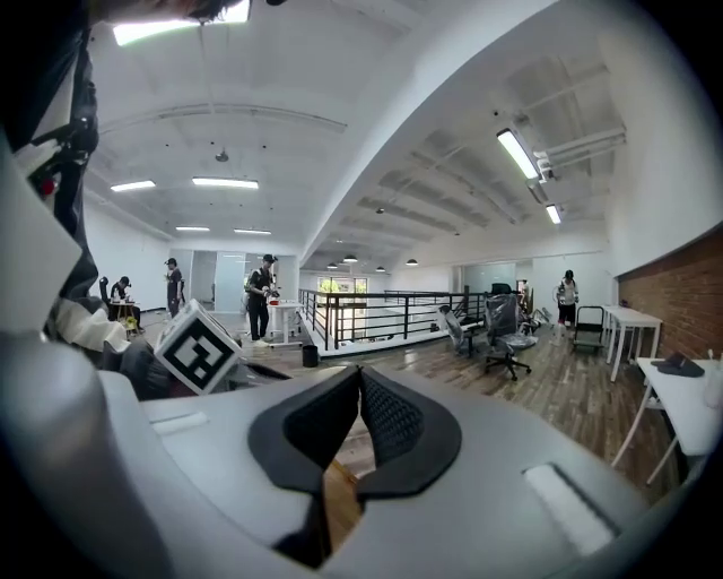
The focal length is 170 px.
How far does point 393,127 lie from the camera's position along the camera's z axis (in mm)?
916

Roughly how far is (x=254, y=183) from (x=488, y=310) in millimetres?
4117

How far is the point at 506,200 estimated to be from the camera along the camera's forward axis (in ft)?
10.95

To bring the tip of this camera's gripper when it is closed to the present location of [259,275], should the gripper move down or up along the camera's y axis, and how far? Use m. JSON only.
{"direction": "up", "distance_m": 0.182}

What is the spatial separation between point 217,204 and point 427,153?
5897 mm

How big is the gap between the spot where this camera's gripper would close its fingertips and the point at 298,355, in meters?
2.79

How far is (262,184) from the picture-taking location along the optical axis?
357.1cm

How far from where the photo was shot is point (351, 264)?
214.44 inches

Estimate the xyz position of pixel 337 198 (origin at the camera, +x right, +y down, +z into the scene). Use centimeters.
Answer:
(-32.0, -110.7, 209.8)

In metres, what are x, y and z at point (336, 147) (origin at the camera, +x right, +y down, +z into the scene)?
(-0.423, -2.241, 2.382)

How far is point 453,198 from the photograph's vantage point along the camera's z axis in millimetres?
3873

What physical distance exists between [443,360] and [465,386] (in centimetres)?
76.9

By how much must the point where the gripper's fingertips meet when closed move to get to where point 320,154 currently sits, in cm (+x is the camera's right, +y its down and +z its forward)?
(-76.6, -245.5, 260.2)

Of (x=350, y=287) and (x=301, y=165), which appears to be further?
(x=350, y=287)

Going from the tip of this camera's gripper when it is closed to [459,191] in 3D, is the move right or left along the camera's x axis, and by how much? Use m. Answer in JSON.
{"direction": "right", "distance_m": 2.364}

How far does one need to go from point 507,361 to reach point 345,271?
4.68m

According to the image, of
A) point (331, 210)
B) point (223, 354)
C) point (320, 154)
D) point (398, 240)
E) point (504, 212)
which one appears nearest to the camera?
point (223, 354)

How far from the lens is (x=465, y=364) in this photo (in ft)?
6.92

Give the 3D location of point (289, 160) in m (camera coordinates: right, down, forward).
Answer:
(-1.430, -2.444, 2.823)

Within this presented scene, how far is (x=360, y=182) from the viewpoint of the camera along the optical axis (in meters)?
1.53

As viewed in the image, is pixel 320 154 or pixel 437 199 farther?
pixel 437 199

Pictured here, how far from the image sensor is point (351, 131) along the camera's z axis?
69.11 inches

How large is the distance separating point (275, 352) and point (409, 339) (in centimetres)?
246.4

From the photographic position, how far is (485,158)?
87.56 inches

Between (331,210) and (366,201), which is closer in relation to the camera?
(331,210)

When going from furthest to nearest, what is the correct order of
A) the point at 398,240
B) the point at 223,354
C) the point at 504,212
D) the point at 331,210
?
the point at 398,240
the point at 504,212
the point at 331,210
the point at 223,354

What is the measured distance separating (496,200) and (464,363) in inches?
157.85
